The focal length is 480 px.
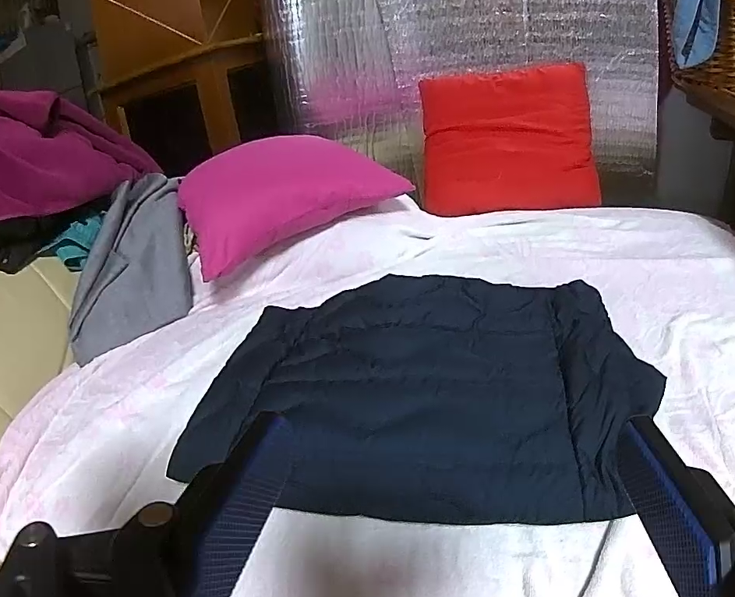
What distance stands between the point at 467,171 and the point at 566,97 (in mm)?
305

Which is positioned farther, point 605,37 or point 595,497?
point 605,37

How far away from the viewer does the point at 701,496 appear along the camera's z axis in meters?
0.070

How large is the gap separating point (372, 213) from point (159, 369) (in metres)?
0.474

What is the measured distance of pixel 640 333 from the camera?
1.792 ft

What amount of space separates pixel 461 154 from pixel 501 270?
0.390 metres

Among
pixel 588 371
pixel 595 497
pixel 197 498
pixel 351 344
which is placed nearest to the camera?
pixel 197 498

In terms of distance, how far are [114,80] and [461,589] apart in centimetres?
130.7

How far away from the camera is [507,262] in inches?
29.86

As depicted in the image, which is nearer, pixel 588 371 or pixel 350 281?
pixel 588 371

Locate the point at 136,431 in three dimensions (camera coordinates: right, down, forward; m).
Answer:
(-0.313, 0.174, 0.569)

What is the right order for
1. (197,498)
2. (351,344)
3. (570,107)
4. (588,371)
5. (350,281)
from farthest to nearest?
(570,107) > (350,281) > (351,344) > (588,371) > (197,498)

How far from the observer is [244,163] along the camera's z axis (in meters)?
0.855

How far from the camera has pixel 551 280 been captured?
27.06 inches

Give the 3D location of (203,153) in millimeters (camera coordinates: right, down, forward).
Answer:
(-428, -359, 1134)

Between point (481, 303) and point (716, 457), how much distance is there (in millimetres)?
321

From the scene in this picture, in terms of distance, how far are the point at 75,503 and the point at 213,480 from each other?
1.803 feet

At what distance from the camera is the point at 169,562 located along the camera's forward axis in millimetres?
71

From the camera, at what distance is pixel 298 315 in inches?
24.98

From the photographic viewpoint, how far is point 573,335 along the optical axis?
19.02 inches

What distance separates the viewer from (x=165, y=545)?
0.242 feet

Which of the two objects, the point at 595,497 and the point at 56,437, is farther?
the point at 56,437

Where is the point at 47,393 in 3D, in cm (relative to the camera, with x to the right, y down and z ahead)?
(-56.1, 16.4, 68.4)
